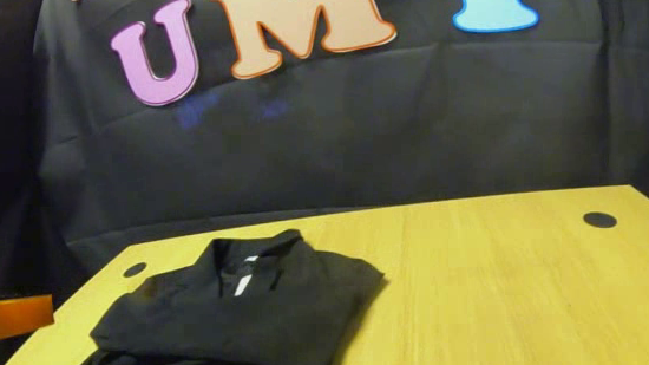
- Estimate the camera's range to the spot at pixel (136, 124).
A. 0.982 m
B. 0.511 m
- A
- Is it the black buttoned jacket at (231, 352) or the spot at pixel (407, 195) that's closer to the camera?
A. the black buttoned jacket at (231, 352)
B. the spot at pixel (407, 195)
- A
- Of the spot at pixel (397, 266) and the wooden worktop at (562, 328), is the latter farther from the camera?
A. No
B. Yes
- A
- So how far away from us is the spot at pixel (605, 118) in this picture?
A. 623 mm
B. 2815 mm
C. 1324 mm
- A
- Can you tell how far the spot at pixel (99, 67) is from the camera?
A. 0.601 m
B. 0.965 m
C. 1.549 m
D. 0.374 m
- B
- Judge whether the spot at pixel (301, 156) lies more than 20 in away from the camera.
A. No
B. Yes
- B
